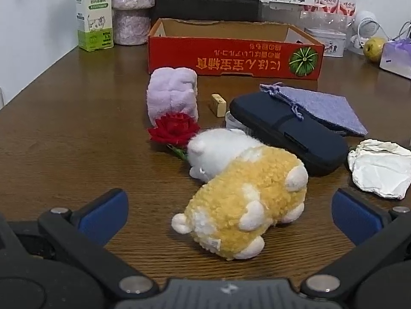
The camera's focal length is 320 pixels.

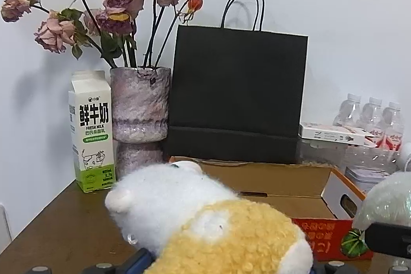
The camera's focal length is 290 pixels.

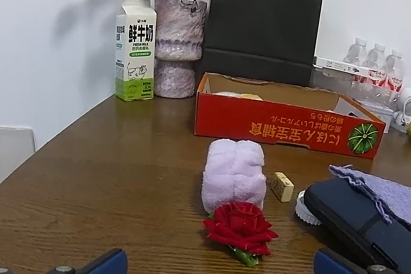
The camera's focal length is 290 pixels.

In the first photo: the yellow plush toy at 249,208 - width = 5.2 centimeters.
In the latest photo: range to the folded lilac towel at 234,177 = 25.1 centimeters.
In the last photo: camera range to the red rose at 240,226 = 22.7 centimeters.
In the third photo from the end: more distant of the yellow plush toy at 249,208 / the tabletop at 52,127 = The tabletop.
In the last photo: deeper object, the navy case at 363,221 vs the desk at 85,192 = The desk.
